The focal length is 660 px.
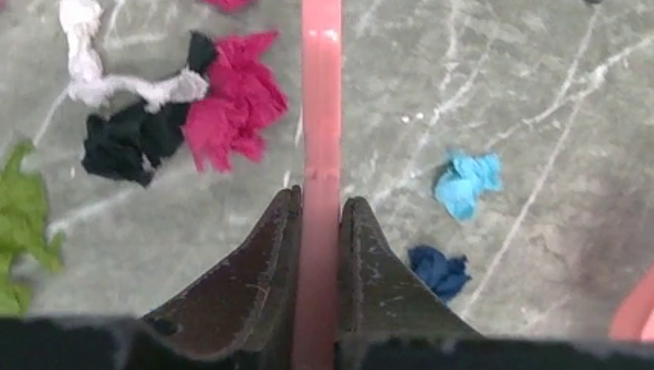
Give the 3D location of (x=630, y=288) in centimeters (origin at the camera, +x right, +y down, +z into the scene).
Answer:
(25.0, 8.4, 53.8)

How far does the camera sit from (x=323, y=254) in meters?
0.11

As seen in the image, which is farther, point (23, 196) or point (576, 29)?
point (576, 29)

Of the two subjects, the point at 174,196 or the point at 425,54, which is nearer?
the point at 174,196

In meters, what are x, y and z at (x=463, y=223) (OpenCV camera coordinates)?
(0.092, 0.025, 0.440)

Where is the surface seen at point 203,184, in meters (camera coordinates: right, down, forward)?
(-0.063, -0.001, 0.348)

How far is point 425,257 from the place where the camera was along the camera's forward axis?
0.41 m

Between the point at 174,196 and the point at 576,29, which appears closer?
the point at 174,196

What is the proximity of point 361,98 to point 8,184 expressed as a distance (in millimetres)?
189

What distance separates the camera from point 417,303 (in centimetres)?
8.7

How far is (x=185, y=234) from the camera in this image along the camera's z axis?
349 mm

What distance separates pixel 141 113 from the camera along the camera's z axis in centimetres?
31.2

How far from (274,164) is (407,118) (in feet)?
0.30

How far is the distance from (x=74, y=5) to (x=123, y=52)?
1.21 inches

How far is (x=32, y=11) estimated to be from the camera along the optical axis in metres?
0.29

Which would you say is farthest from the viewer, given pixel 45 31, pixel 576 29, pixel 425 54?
pixel 576 29

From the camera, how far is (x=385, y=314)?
83 millimetres

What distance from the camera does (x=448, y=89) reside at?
1.354ft

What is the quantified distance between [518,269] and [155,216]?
263 millimetres

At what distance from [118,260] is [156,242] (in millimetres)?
20

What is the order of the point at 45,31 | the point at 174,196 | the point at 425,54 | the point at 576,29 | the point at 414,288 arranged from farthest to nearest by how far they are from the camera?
the point at 576,29 > the point at 425,54 > the point at 174,196 > the point at 45,31 > the point at 414,288

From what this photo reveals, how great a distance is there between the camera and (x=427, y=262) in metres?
0.41

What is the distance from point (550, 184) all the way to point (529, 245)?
0.153ft
